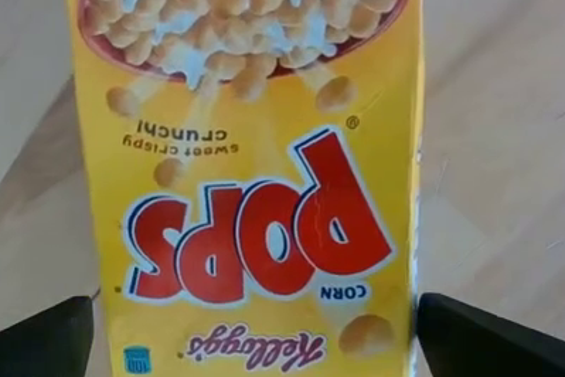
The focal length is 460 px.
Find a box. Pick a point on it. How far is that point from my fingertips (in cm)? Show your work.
Where the fingertips would meet: at (266, 320), depth ≈ 10.9 cm
Box: at (248, 85), depth ≈ 9.6 cm
Forward = object depth - fingertip depth = 9.6 - 10.9 = -1.3 cm
Right of the fingertips ≈ -0.5 cm
Down from the fingertips ≈ -5.1 cm
Total distance = √(forward² + right² + down²) = √((-1.3)² + (-0.5)² + (-5.1)²) = 5.3 cm
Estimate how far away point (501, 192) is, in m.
0.133
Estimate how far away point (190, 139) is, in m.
0.100
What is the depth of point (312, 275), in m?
0.103
